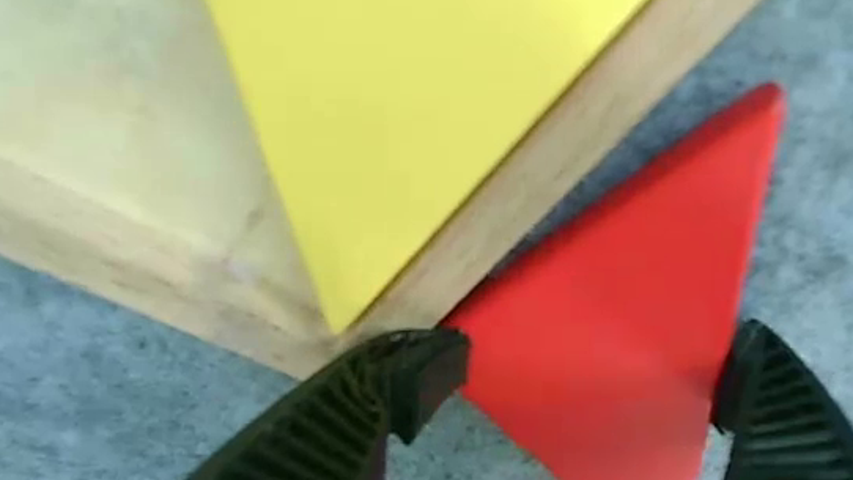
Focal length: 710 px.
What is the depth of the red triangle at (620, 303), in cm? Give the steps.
True size ~ 3.7 cm
Endpoints: (505, 276), (733, 331)
Size in the image = sqrt((733 - 505)**2 + (331 - 276)**2) = 235 px
Distance = focal length * true size / size in the image = 710 * 3.7 / 235 = 11.2 cm
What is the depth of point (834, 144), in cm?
10.9
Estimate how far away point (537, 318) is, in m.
0.117
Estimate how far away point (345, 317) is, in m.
0.120
